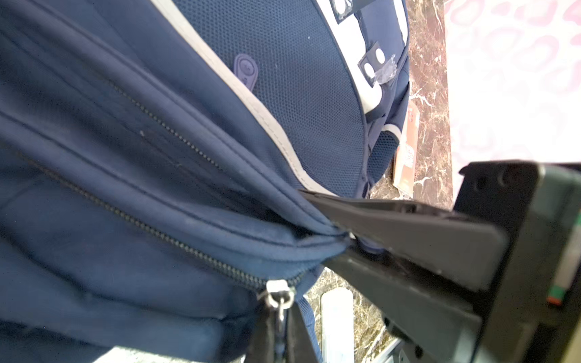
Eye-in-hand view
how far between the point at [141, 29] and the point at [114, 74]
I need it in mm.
about 24 millimeters
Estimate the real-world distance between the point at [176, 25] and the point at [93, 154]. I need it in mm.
about 60 millimeters
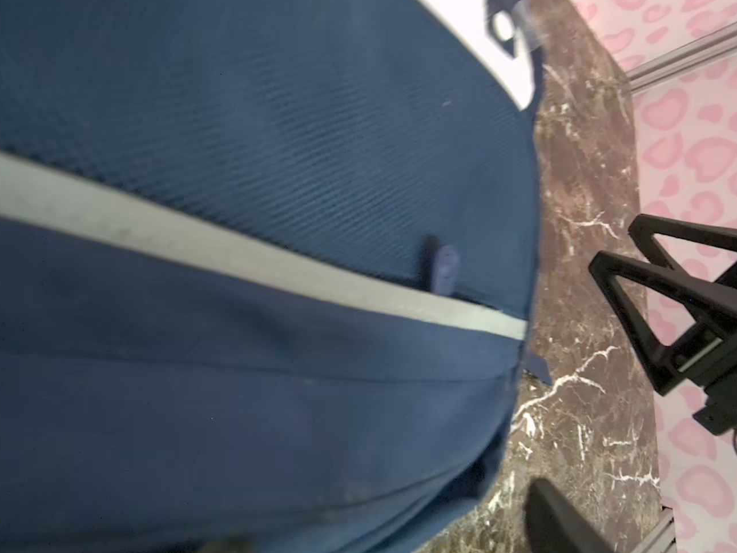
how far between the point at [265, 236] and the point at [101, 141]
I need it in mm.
about 33 millimeters
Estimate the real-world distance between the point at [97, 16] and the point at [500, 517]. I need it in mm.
about 375 millimeters
